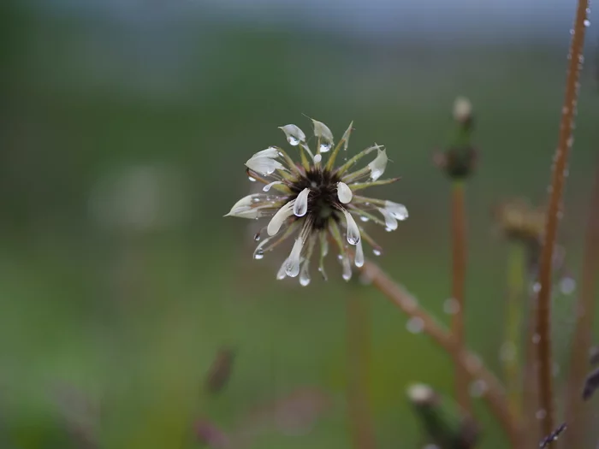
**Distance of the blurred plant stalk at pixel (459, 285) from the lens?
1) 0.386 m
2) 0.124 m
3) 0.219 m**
3

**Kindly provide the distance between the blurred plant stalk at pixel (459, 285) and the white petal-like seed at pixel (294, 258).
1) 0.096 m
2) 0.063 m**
2

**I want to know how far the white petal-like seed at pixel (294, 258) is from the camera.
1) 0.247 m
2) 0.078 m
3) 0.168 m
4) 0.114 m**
3

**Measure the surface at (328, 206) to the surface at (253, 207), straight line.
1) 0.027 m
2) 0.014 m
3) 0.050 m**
2

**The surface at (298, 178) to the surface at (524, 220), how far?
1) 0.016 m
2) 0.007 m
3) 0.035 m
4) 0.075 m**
4

